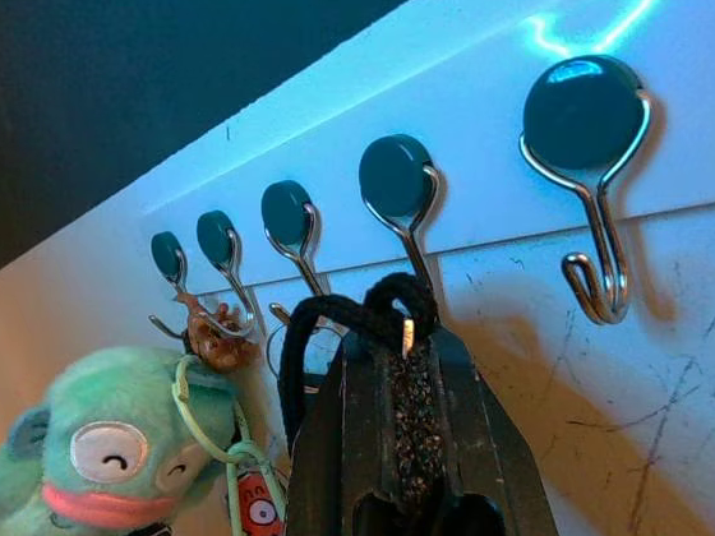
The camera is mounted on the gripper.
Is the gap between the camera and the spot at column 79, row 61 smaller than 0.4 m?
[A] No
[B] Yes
[B]
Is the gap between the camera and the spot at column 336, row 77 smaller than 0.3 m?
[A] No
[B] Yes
[B]
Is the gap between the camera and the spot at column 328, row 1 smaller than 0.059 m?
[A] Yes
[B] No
[B]
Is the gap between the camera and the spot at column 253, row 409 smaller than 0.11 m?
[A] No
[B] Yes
[A]
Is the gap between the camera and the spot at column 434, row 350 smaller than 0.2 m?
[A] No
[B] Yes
[B]
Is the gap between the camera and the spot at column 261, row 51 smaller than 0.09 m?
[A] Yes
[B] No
[B]
